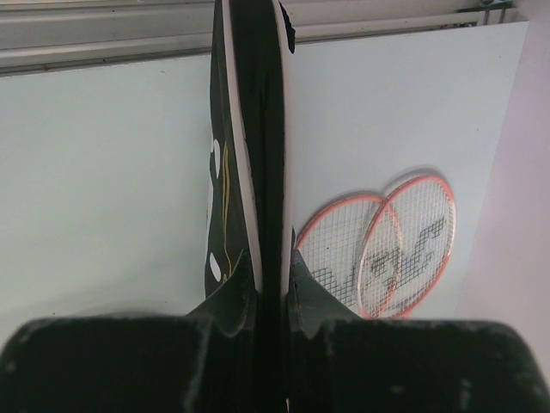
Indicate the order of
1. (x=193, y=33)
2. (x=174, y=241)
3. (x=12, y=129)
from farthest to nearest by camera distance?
1. (x=174, y=241)
2. (x=193, y=33)
3. (x=12, y=129)

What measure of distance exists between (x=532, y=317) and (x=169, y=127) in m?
0.583

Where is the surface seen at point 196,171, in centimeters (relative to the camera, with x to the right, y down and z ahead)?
(-7.6, -3.5, 31.1)

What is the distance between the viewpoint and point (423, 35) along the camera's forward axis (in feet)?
1.177

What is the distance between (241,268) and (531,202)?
20.34 inches

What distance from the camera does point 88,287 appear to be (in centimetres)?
31.2

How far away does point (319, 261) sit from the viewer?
427mm

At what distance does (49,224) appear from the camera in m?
0.275

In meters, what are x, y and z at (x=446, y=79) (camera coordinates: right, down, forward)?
(0.201, -0.155, 0.398)

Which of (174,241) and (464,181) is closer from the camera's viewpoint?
(174,241)

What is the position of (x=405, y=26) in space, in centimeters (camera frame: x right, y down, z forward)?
(13.5, -19.4, 35.4)

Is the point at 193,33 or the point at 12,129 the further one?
the point at 193,33

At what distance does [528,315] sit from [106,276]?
595mm

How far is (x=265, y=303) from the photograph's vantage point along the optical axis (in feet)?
0.301

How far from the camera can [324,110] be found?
13.54 inches

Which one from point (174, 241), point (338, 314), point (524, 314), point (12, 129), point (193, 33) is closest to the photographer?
point (338, 314)

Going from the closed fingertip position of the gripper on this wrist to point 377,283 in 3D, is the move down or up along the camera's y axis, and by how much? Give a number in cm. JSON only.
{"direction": "down", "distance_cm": 9.2}

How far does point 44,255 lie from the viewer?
0.283 m

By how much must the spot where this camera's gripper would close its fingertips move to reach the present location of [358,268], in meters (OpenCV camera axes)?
(0.112, 0.062, 0.307)

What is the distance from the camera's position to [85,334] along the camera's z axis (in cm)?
3.3

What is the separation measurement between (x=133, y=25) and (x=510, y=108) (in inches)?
18.96

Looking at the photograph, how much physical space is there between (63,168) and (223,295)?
23.6cm

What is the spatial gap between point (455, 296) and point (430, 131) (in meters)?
0.359

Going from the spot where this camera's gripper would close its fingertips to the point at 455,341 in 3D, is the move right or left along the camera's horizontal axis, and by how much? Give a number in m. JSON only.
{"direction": "right", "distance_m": 0.019}

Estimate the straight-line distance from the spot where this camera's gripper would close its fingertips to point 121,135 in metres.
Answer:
0.192

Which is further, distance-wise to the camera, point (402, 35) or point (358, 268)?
point (358, 268)

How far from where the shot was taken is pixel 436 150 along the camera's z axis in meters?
0.440
